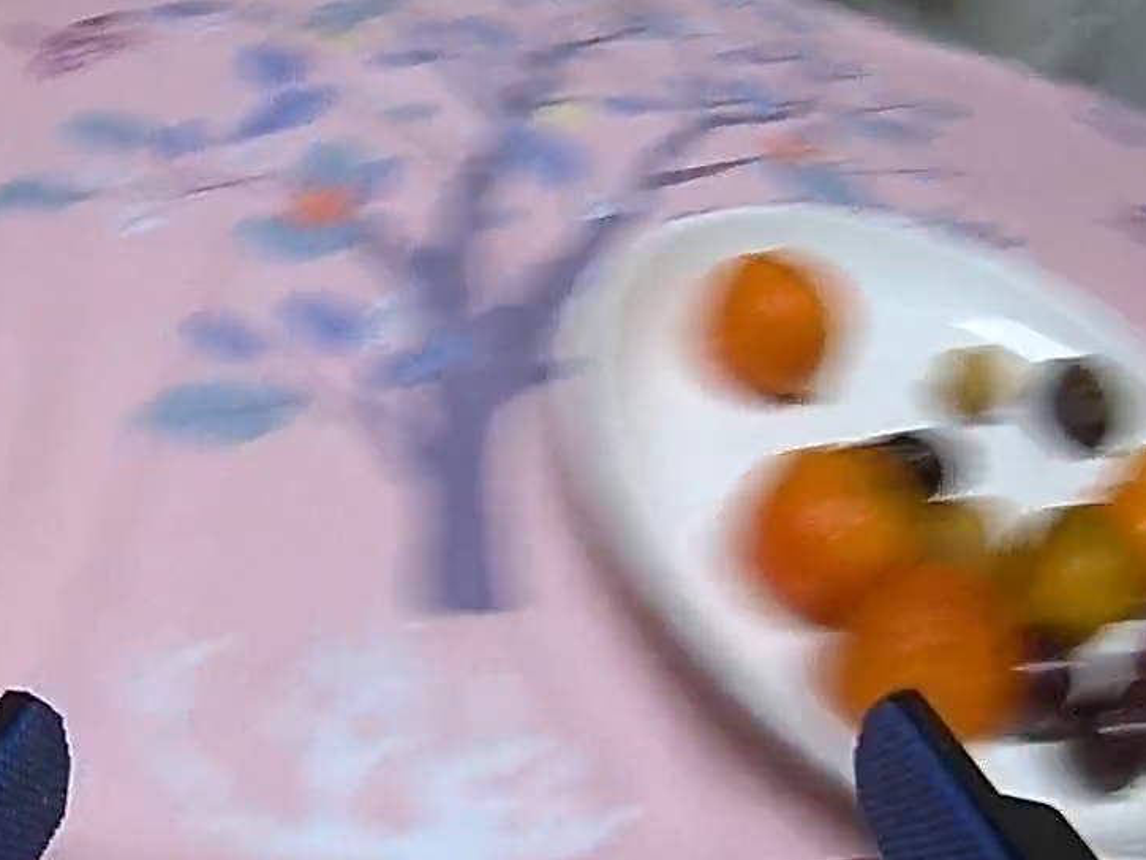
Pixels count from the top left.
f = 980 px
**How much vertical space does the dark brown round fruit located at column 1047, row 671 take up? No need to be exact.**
around 3 cm

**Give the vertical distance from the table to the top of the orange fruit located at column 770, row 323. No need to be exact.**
around 4 cm

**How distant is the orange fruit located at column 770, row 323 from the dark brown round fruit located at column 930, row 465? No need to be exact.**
around 6 cm

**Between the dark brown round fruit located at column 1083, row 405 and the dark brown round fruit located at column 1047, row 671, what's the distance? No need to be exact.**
around 14 cm

